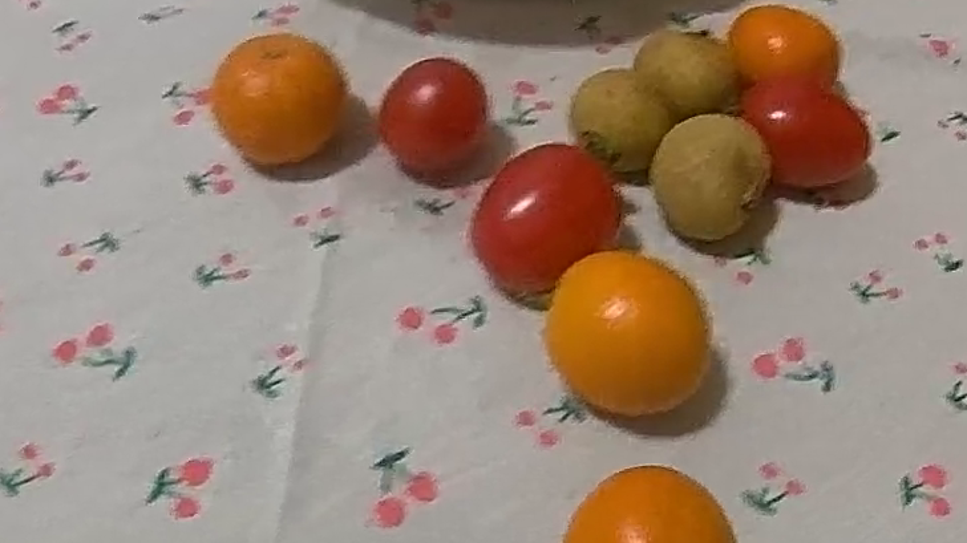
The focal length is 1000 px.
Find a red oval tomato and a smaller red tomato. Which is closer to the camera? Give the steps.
Red oval tomato: at (550, 207), depth ≈ 21.3 cm
Smaller red tomato: at (432, 118), depth ≈ 23.5 cm
Comparison: 21.3 < 23.5
Closer: red oval tomato
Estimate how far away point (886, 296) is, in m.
0.227
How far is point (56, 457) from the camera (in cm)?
20.9
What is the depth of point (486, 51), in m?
0.277
